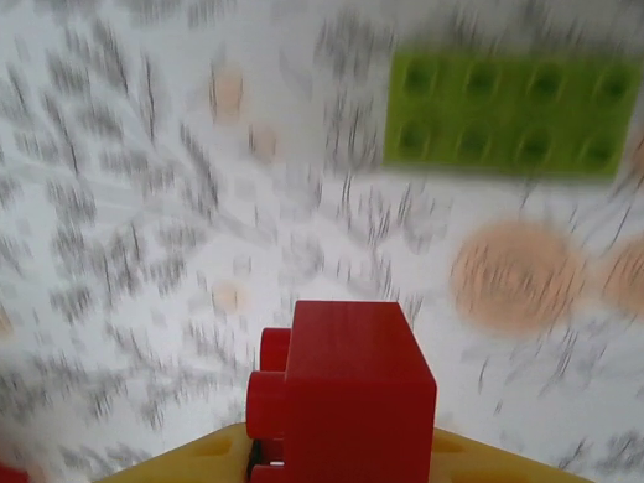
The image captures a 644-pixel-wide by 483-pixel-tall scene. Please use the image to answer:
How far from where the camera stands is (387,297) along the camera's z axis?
161 millimetres

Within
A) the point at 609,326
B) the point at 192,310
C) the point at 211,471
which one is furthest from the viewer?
the point at 192,310

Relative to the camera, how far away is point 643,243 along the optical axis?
143 millimetres

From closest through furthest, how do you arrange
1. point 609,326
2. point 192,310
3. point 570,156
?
point 570,156 → point 609,326 → point 192,310

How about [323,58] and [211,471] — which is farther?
[323,58]

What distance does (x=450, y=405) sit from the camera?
0.17 metres

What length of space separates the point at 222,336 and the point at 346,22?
11.2 centimetres

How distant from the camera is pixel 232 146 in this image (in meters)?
0.15

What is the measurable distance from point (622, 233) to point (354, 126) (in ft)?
0.28

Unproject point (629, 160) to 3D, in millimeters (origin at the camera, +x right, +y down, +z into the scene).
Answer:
(88, -23, 138)

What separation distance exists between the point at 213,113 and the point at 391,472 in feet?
0.40

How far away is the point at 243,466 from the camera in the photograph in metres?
0.07

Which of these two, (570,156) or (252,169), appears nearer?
(570,156)

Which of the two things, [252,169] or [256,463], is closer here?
[256,463]

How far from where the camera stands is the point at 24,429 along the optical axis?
0.20 m

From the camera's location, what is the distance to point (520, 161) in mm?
133

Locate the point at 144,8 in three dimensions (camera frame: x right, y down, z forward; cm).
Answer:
(-5.3, -7.0, 14.8)

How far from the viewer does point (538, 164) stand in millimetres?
133

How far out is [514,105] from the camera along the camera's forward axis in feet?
0.42

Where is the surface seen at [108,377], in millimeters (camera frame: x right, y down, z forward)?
(-84, 54, 188)

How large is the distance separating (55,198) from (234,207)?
6.6cm

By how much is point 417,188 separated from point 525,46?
49 mm

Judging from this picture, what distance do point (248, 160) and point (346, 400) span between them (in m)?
0.11
